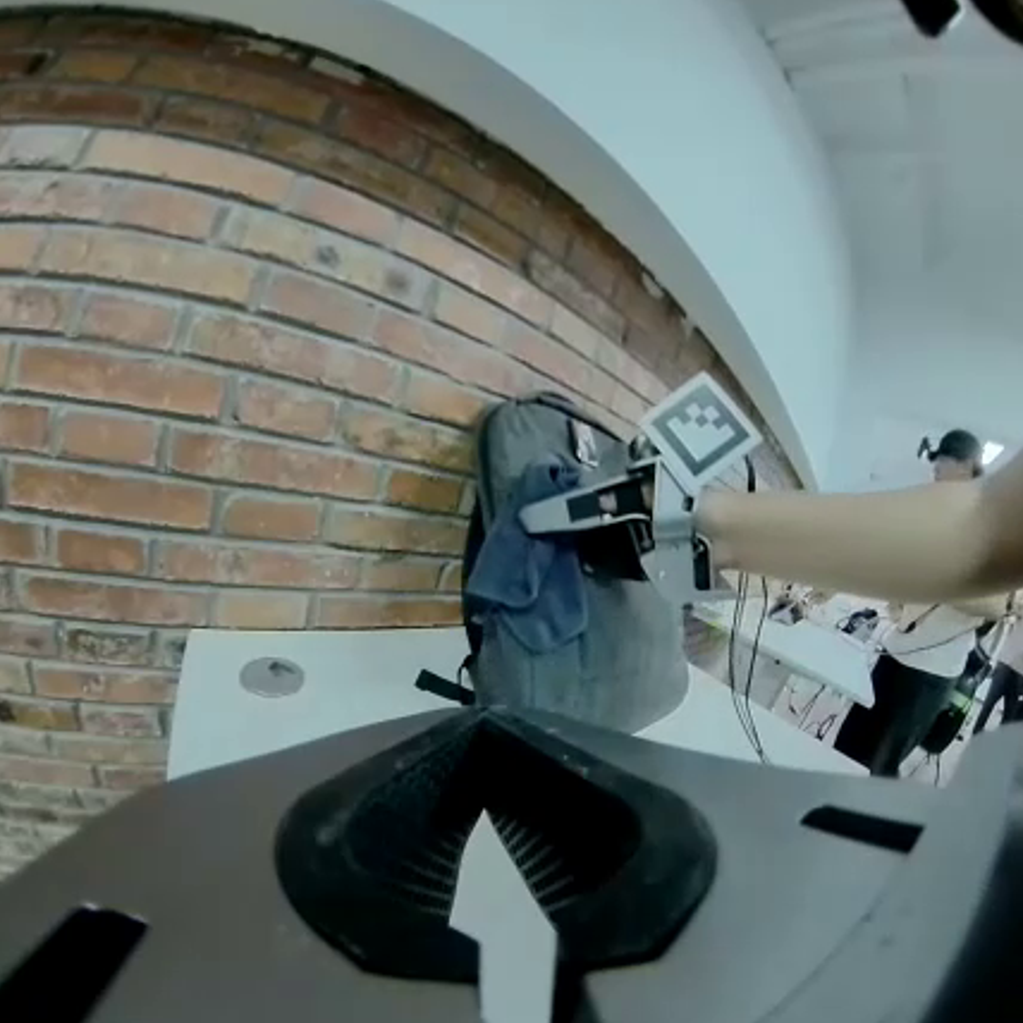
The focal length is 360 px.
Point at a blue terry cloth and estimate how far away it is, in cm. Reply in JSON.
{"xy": [529, 584], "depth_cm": 30.3}
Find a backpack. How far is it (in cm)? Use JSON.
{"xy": [620, 677], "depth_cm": 31.4}
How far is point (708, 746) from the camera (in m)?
0.39
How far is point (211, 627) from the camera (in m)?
0.36
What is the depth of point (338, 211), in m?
0.30
